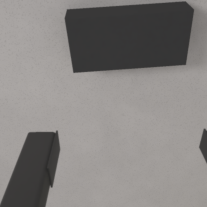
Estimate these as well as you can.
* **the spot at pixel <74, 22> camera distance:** 21.0 centimetres.
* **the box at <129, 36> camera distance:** 21.8 centimetres.
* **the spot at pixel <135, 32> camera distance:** 21.6 centimetres.
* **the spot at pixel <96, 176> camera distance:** 37.7 centimetres.
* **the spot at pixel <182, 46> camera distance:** 22.6 centimetres.
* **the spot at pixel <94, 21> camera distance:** 21.0 centimetres.
